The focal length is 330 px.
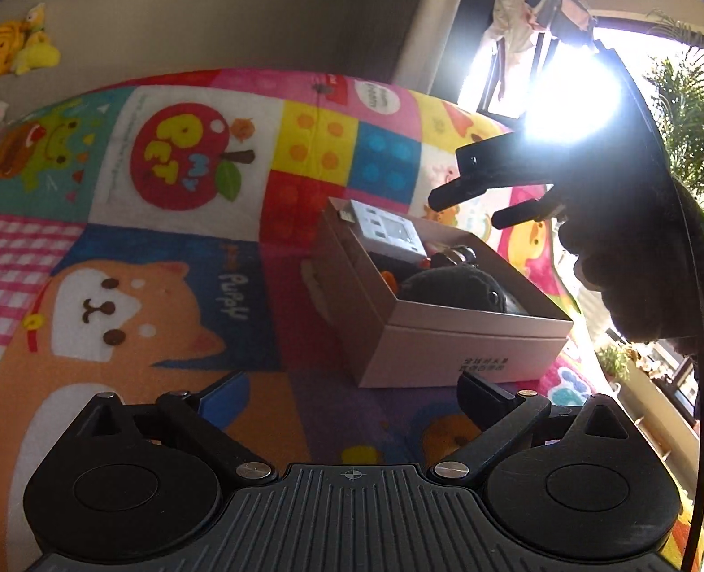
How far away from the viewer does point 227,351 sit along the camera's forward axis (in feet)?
0.68

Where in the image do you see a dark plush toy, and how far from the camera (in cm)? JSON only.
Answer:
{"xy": [449, 287], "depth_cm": 23.4}

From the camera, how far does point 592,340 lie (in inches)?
56.48

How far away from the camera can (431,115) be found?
18.51 inches

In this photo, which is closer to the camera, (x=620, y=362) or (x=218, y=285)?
(x=218, y=285)

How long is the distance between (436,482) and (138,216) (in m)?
0.37

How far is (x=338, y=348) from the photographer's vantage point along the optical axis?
24.4cm

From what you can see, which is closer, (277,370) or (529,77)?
(277,370)

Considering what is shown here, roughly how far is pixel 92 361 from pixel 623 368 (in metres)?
1.99

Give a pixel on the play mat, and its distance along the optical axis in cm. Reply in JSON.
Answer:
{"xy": [140, 274], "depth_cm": 24.2}

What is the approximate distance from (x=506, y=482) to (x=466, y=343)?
167mm

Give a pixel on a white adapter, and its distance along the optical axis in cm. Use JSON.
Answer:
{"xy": [389, 229], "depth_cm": 30.7}

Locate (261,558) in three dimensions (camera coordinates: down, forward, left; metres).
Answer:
(0.042, 0.037, 0.014)

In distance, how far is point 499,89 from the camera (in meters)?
2.13

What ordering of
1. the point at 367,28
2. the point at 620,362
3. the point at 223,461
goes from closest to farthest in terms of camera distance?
the point at 223,461 → the point at 367,28 → the point at 620,362

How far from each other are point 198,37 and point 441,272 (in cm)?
120.4

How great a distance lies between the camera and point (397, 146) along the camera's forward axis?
0.43m

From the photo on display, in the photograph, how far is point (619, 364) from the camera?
1296 mm

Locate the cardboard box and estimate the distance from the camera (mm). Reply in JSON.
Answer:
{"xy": [445, 350], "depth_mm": 211}

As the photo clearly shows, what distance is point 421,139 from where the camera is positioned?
0.45m

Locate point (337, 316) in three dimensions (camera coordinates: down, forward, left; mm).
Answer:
(24, 264, 11)
